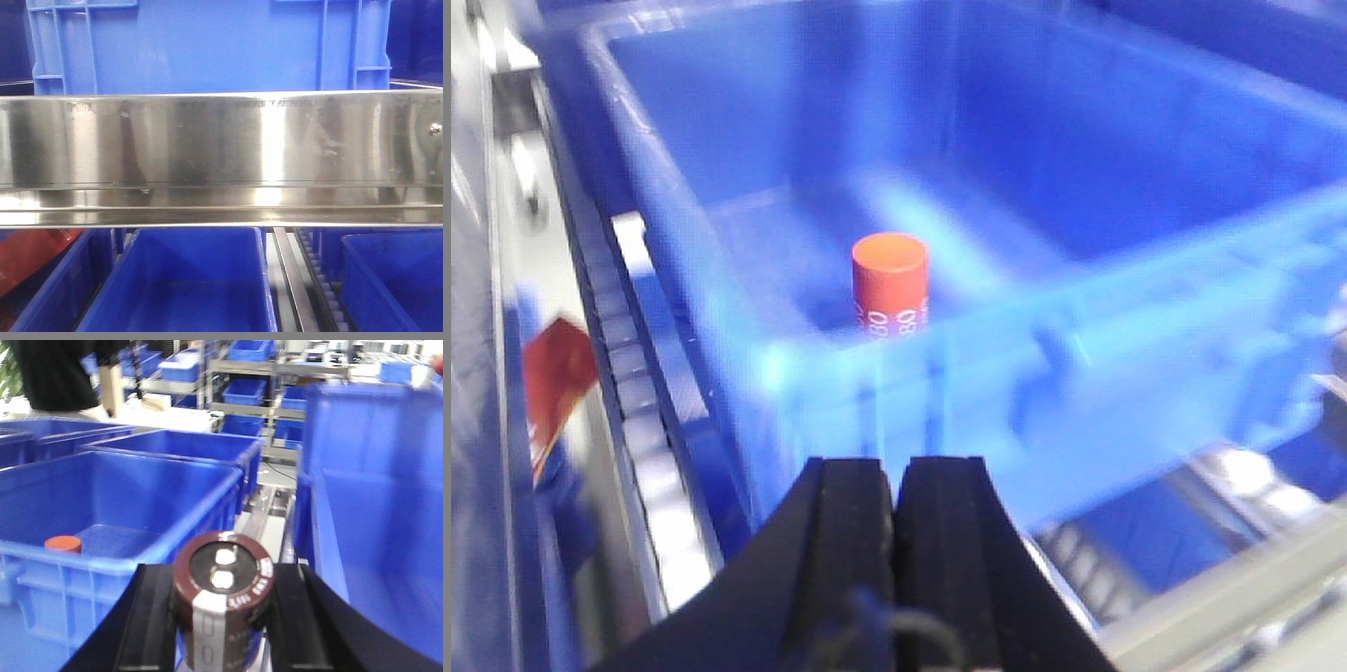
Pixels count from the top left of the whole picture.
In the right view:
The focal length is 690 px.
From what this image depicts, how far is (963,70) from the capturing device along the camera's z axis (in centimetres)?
60.9

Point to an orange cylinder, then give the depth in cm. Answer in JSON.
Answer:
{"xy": [889, 284], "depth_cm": 39.5}

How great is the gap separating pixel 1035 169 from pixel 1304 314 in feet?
0.87

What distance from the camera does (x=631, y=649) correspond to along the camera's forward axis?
0.07 meters

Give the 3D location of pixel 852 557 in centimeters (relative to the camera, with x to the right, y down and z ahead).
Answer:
(-0.3, 3.1, 8.5)

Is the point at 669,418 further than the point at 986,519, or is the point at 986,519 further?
the point at 669,418

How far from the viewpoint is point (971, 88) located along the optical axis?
606 millimetres

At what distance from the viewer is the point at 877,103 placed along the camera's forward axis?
1.989ft

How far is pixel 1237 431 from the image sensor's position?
1.201 feet

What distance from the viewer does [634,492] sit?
0.38 metres

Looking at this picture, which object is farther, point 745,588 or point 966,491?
point 966,491

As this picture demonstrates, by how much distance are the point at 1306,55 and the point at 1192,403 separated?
355 millimetres

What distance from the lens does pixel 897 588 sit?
8.3 cm

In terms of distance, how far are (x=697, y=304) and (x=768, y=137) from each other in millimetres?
330

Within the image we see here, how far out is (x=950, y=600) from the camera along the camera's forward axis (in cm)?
7.6

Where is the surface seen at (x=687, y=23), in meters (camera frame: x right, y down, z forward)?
(-0.139, -0.203, 0.504)

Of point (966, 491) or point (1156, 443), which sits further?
point (1156, 443)

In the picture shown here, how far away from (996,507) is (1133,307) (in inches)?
6.82

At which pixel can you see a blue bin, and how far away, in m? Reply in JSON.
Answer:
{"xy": [1082, 184], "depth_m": 0.503}
